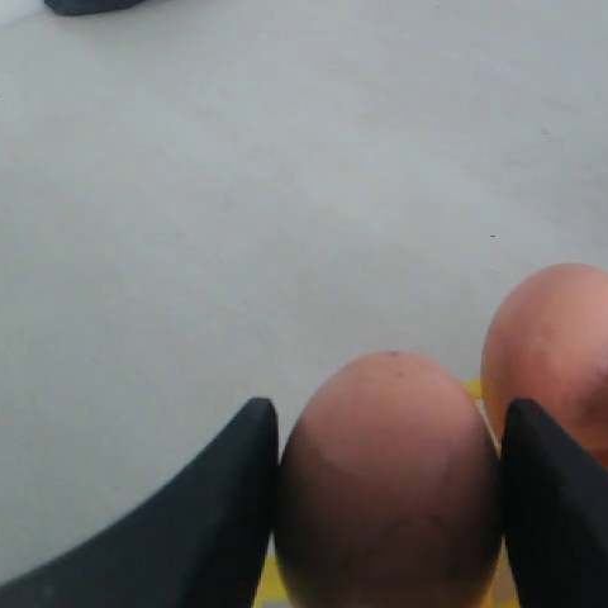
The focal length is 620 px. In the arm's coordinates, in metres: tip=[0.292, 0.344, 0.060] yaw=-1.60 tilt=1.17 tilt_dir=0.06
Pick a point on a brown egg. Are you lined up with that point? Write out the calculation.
Brown egg: pixel (386, 495)
Spot straight below the gripper: (394, 443)
Gap right in the picture: about 0.002 m
Gap up in the picture: about -0.019 m
Picture right, in the arm's axes = (cos(yaw), sin(yaw)) = (cos(-1.60), sin(-1.60)) = (-0.029, -1.000)
Picture up, in the arm's axes = (-sin(yaw), cos(yaw)) = (1.000, -0.029)
Move = gap right * picture right + gap up * picture up = 0.002 * (-0.029, -1.000) + (-0.019) * (1.000, -0.029) = (-0.019, -0.001) m
Goal = tip + move = (0.292, 0.344) + (-0.019, -0.001) = (0.273, 0.343) m
Distance to move = sqrt((-0.019)^2 + (-0.001)^2) = 0.019 m
Lined up (within 0.02 m)? 0.019 < 0.02, so yes
